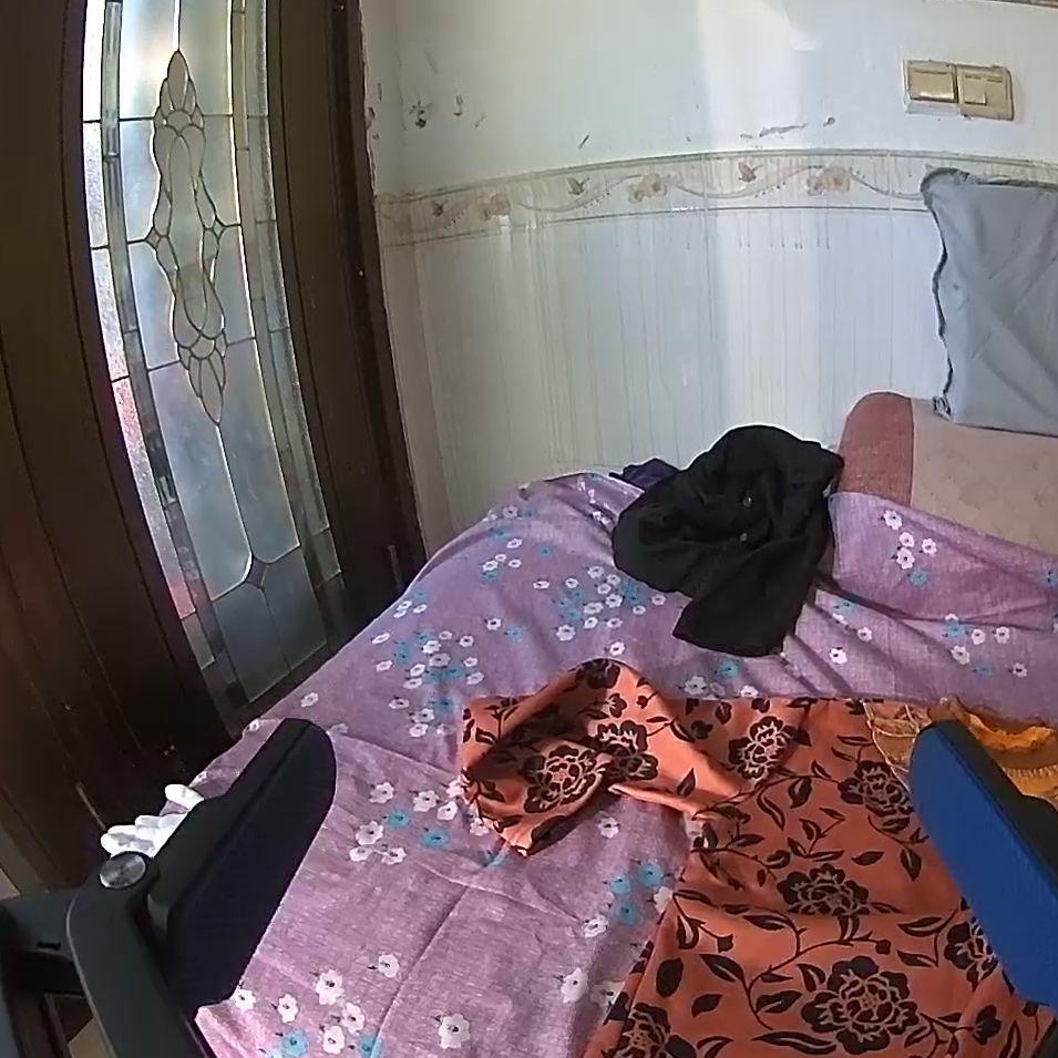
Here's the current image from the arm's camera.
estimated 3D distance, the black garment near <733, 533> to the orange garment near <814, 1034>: 61.7 centimetres
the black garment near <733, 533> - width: 24.0 centimetres
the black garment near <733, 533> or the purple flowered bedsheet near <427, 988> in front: the purple flowered bedsheet
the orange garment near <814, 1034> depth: 31.6 centimetres
